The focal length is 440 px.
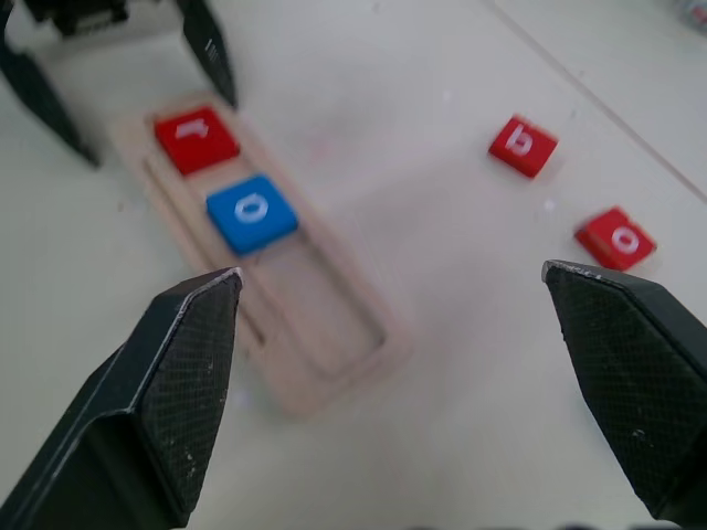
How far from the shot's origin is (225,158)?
0.222 m

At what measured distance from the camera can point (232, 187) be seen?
0.208 meters

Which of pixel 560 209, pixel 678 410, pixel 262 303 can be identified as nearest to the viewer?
pixel 678 410

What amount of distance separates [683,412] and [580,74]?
1.018 ft

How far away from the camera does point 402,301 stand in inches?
7.75

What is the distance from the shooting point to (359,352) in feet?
0.601

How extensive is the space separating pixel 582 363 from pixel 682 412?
2.7 centimetres

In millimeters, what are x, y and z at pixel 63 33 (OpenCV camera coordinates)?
(-158, -128, 238)

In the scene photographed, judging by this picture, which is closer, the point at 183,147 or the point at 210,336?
the point at 210,336

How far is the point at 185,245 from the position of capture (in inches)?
7.58

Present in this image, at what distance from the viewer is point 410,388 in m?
0.179

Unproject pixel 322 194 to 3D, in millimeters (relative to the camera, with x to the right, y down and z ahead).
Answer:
(-13, -35, 220)

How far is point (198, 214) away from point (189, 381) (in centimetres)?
14.5

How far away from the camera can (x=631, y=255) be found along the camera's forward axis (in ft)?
0.711

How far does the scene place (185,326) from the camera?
70 millimetres

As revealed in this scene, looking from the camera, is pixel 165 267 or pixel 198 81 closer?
pixel 165 267

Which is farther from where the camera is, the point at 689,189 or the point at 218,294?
the point at 689,189

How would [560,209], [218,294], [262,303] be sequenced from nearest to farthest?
1. [218,294]
2. [262,303]
3. [560,209]

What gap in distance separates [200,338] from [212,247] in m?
0.125

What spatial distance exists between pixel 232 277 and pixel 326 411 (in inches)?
3.59

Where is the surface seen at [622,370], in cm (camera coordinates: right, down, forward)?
(4.7, 1.8, 7.4)

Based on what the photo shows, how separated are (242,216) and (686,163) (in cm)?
27.4

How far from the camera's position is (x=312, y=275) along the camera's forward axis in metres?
0.196
